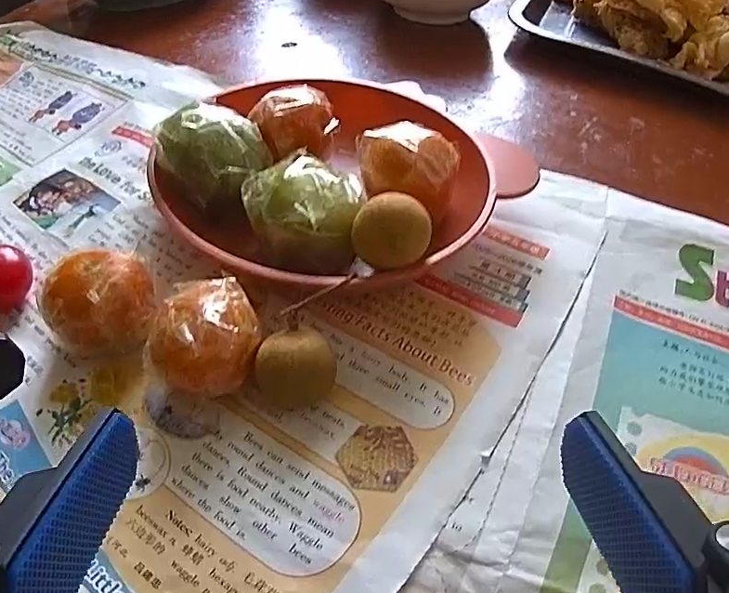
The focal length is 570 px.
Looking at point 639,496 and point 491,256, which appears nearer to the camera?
point 639,496

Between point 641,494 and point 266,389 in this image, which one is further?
point 266,389

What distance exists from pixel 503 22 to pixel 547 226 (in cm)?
25.5

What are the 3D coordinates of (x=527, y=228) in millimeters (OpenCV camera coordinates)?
(71, -29, 241)

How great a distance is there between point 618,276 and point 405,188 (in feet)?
0.320

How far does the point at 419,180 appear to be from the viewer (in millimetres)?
213

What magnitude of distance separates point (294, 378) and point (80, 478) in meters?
0.090

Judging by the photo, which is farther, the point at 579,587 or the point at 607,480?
the point at 579,587

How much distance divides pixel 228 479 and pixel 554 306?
0.443ft

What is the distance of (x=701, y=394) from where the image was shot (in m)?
0.186

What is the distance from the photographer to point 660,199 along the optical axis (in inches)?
10.33

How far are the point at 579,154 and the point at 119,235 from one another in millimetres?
238

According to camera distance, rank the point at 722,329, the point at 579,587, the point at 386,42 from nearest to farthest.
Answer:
the point at 579,587 → the point at 722,329 → the point at 386,42

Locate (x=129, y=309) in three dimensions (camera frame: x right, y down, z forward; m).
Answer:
(-0.080, 0.005, 0.184)

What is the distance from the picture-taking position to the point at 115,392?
0.188m

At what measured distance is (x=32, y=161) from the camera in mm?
287

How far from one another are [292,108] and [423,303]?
10.3 centimetres

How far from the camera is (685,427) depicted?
0.581 feet

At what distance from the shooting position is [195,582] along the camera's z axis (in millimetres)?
145

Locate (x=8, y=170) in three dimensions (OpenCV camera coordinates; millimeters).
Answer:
(-209, -72, 282)

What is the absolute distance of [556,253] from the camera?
0.758 feet

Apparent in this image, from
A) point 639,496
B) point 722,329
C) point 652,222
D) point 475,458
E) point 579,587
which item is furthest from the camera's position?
point 652,222

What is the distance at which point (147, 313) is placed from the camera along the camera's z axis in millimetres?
192
